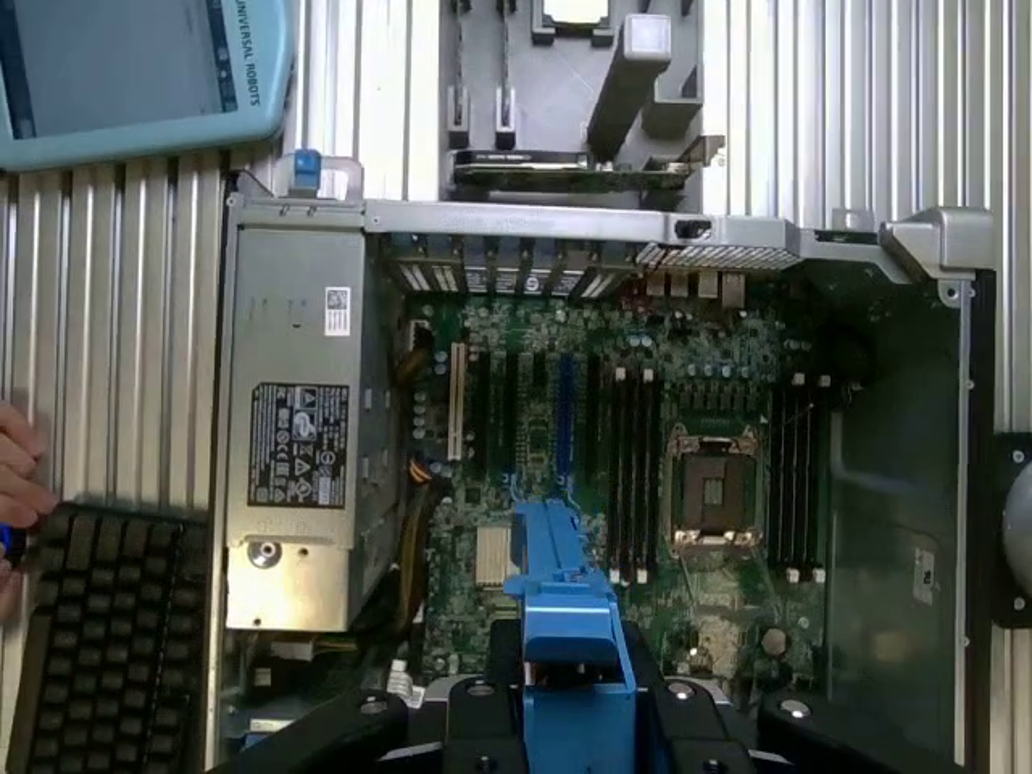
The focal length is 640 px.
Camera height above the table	48.6 centimeters
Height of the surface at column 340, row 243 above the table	15.9 centimeters
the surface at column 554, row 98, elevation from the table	0.0 centimeters
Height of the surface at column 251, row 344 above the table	16.0 centimeters
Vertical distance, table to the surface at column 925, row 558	10.1 centimeters
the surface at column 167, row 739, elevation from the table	2.5 centimeters
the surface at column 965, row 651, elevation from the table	13.2 centimeters
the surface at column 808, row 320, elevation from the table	0.0 centimeters
